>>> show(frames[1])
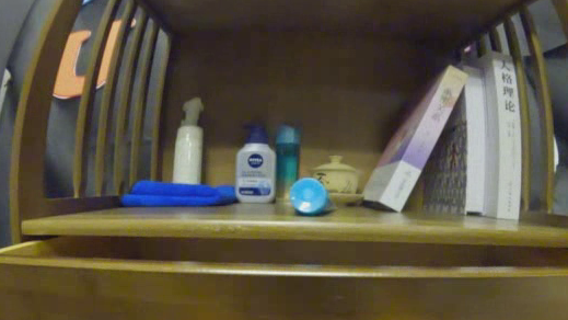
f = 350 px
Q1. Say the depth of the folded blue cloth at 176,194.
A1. 17.4 inches

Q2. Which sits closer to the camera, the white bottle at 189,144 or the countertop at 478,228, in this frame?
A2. the countertop

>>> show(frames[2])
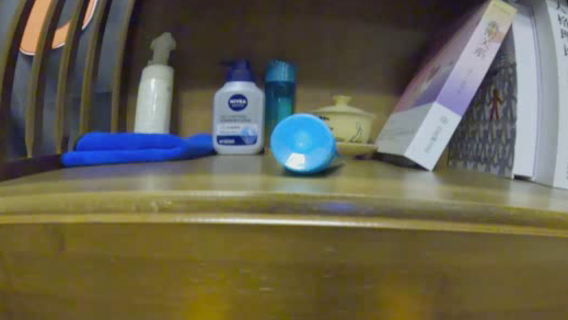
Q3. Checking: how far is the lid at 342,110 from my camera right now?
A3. 16.3 inches

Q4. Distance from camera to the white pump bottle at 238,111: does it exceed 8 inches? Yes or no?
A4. yes

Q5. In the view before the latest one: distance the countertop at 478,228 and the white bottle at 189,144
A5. 17.4 inches

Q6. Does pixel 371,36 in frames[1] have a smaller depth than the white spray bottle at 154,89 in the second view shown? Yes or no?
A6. no

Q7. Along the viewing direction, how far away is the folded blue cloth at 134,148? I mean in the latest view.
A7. 13.7 inches

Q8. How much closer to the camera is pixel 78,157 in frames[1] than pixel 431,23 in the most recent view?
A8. 5.0 inches

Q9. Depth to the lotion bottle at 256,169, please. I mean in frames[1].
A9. 21.4 inches

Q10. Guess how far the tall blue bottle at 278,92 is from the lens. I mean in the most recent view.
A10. 18.2 inches

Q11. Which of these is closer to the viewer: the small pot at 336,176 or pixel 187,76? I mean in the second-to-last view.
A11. the small pot at 336,176

